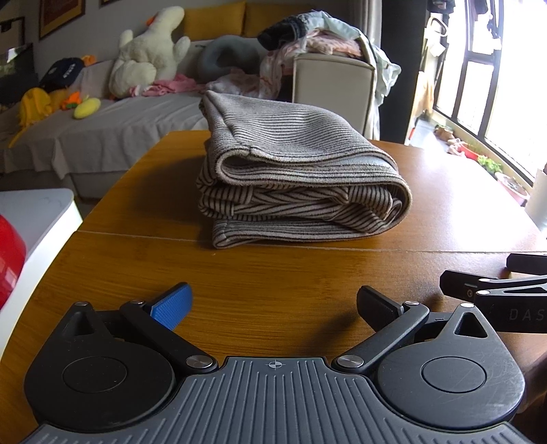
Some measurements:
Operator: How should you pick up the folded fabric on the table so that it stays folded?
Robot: Grip all the layers together from the side and lift slowly, keeping it level.
Operator: Of the two, the surface at 360,180 and the surface at 116,400, which is closest to the camera?
Robot: the surface at 116,400
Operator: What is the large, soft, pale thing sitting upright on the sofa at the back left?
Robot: A plush toy
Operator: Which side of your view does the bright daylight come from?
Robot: Bright daylight comes in through the window on the right.
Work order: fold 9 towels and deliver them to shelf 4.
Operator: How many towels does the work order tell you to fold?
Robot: The work order says to fold 9 towels.
Operator: Which one's further back, the grey-covered sofa near 103,137 or the white plush toy near 147,65?
Robot: the white plush toy
